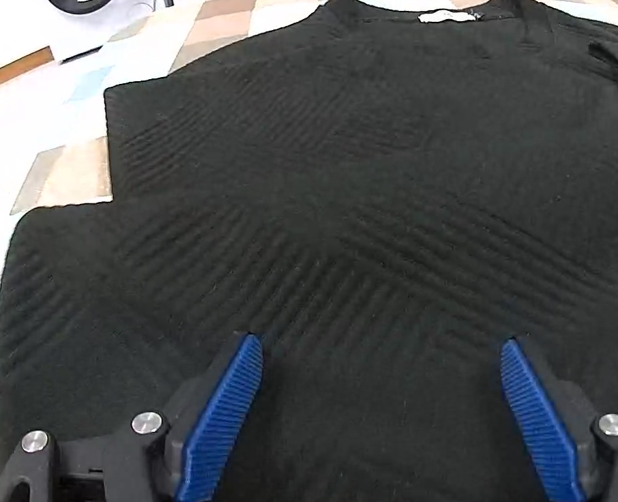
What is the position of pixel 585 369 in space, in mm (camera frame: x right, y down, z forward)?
(93, 42, 117)

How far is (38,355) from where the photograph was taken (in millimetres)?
137

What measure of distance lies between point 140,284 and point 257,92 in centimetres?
16.6

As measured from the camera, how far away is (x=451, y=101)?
231 millimetres

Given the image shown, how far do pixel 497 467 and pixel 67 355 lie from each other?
0.505 feet

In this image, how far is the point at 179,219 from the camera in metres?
0.166

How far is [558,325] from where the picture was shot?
0.421ft

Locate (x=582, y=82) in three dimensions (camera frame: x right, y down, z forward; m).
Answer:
(0.188, -0.119, 0.232)

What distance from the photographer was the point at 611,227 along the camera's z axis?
14.5 cm

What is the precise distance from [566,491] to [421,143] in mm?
184

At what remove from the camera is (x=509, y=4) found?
363 mm

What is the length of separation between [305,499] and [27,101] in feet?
7.885

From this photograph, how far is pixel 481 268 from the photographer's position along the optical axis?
0.144 metres

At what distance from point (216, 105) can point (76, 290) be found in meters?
0.159

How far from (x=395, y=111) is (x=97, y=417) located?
214 mm

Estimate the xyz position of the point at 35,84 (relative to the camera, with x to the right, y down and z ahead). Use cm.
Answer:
(-161.3, -90.1, 190.2)

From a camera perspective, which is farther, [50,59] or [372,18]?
[50,59]

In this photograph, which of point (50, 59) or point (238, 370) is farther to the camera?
point (50, 59)

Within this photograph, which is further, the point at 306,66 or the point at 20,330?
the point at 306,66

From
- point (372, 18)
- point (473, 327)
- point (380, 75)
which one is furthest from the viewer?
point (372, 18)

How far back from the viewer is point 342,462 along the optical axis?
11.5 centimetres

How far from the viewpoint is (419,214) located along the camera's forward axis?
15.6 centimetres

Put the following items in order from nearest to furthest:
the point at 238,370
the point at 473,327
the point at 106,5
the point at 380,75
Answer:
the point at 238,370 < the point at 473,327 < the point at 380,75 < the point at 106,5
